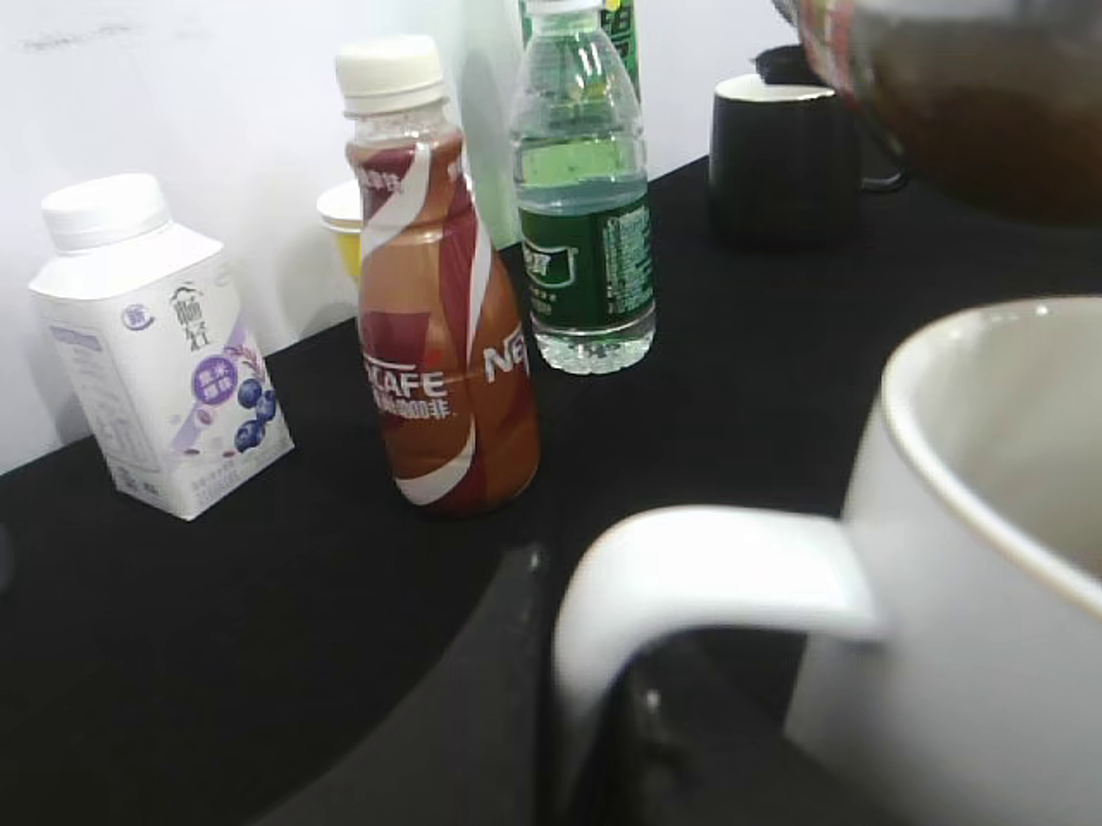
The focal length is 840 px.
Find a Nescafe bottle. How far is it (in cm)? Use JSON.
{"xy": [438, 326], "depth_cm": 27.3}
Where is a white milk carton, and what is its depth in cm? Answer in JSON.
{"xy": [157, 369], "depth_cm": 30.7}
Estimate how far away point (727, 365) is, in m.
0.380
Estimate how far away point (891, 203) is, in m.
0.531
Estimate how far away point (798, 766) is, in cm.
6.6
